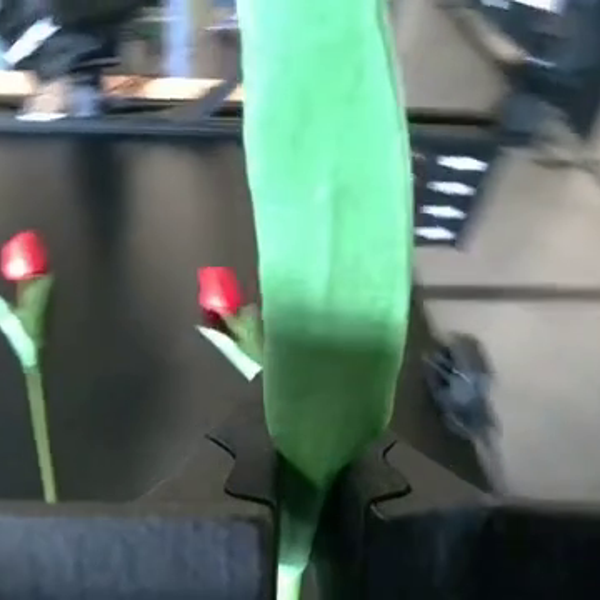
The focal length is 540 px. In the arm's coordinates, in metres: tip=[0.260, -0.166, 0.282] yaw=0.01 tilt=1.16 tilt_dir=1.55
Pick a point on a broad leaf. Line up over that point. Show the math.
Broad leaf: at (329, 250)
Spot straight below the gripper: (290, 398)
Gap right in the image ~ -0.002 m
Gap up in the image ~ -0.012 m, after correcting for the viewing angle (in raw pixels, the point is above the landing spot)
Image right, in the arm's axes = (cos(yaw), sin(yaw)) = (cos(0.01), sin(0.01)) = (1.000, 0.010)
Image up, in the arm's axes = (-sin(yaw), cos(yaw)) = (-0.010, 1.000)
Move = gap right * image right + gap up * image up = -0.002 * (1.000, 0.010) + (-0.012) * (-0.010, 1.000) = (-0.002, -0.012) m
Target = tip + move = (0.260, -0.166) + (-0.002, -0.012) = (0.258, -0.178) m
Length of the move = sqrt((-0.002)**2 + (-0.012)**2) = 0.012 m
Already lined up (within 0.02 m)? 0.012 < 0.02, so yes
